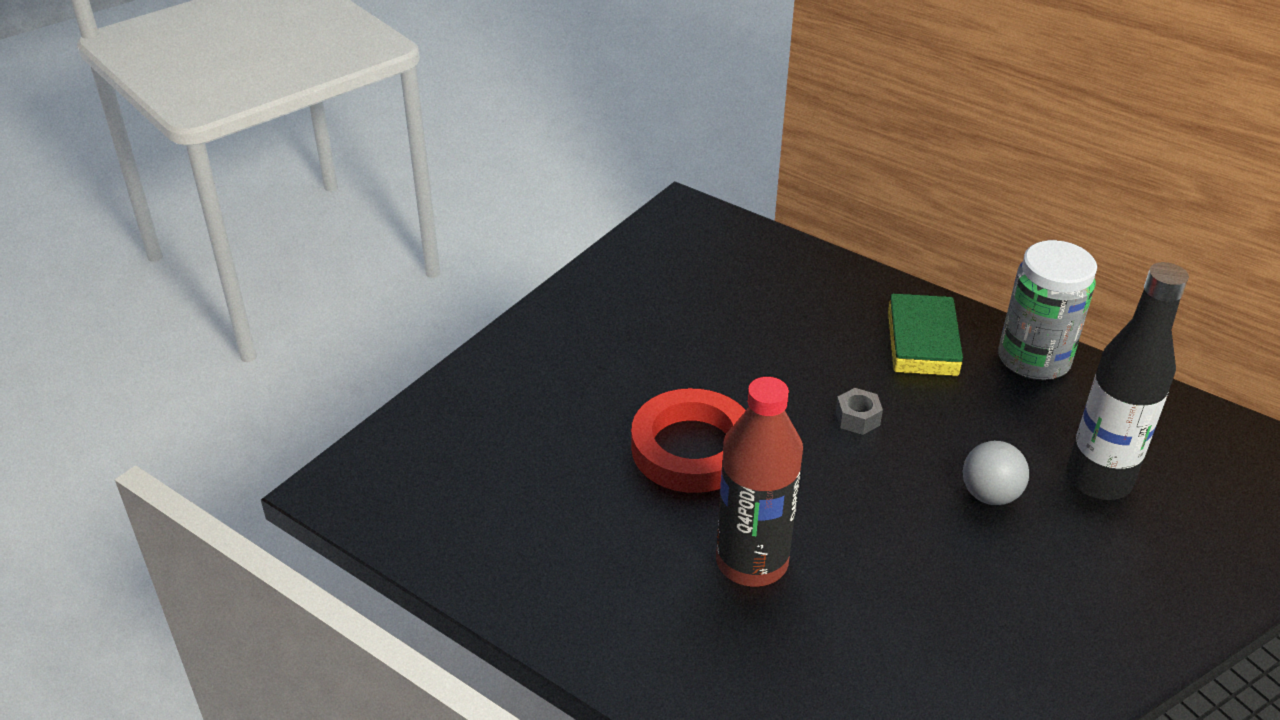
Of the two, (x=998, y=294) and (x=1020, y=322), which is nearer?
(x=1020, y=322)

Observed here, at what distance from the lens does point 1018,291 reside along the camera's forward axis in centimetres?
123.9

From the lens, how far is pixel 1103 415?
110.7 cm

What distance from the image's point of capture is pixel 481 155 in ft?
9.017

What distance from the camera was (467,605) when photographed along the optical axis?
1063 mm

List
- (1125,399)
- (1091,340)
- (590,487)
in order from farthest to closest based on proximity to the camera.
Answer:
(1091,340) > (590,487) > (1125,399)

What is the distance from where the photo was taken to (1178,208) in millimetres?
1488

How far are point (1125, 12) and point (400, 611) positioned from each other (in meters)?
1.212

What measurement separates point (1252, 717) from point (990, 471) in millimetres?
276

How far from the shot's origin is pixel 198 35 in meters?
2.165

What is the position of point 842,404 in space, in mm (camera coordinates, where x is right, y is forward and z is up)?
(192, 1222, -42)

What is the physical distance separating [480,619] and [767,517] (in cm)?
24.8

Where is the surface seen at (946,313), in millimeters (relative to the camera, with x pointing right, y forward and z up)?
(314, 1322, 48)

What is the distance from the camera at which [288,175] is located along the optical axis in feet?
8.806

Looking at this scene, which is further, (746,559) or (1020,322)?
(1020,322)

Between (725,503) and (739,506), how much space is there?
18 mm

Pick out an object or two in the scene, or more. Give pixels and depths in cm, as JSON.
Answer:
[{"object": "jar", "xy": [1047, 309], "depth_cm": 121.9}, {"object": "sponge", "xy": [924, 335], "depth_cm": 129.5}]

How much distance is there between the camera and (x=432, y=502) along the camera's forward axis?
1151 millimetres
